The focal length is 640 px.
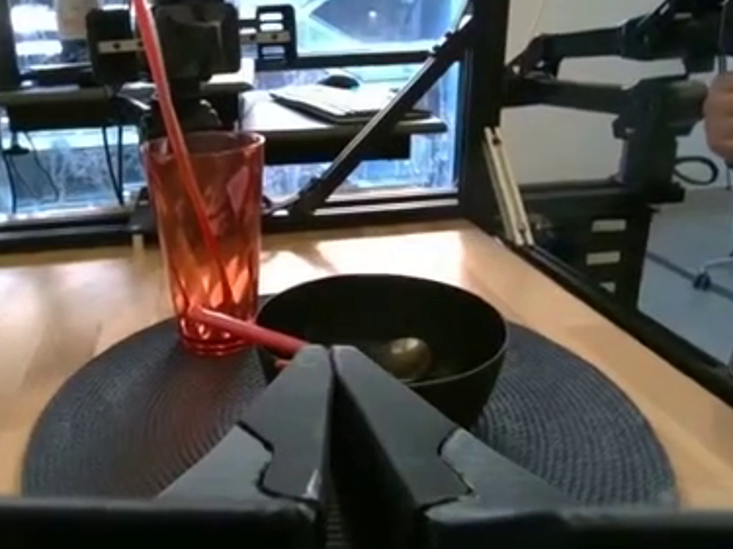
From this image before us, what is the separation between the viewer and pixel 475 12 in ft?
2.310

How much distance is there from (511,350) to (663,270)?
8.435ft

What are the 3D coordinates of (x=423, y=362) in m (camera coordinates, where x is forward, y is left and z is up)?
(0.443, -0.037, -0.060)

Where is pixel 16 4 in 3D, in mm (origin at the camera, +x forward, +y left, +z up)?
(979, 589, 457)

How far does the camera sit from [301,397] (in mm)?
81

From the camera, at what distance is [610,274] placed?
2.831 feet

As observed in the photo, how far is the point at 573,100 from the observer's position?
33.37 inches

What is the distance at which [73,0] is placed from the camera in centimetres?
127.1

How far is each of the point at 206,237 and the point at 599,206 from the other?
1.828ft

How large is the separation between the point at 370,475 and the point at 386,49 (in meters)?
3.521

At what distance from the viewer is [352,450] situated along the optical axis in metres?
0.090

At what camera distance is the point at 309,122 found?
1069mm

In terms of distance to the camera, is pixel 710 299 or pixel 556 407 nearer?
pixel 556 407

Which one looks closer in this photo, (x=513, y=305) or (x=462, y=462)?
(x=462, y=462)

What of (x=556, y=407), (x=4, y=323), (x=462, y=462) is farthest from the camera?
(x=4, y=323)

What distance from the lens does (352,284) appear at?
1.579 feet

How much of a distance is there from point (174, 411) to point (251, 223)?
0.145 meters
